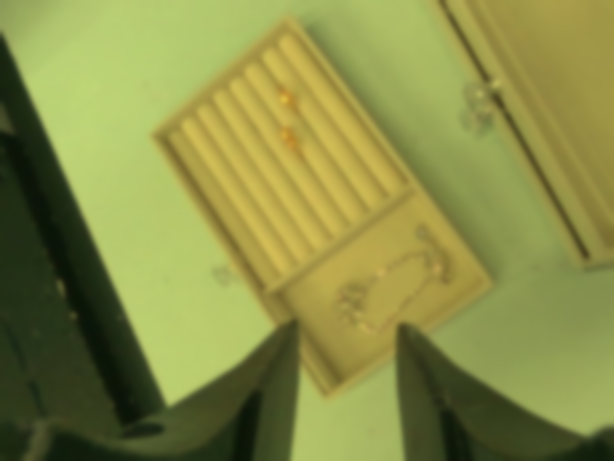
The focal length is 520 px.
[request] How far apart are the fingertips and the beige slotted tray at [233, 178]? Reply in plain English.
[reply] Right now, the beige slotted tray at [233, 178] is 24.9 cm from the gripper tips.
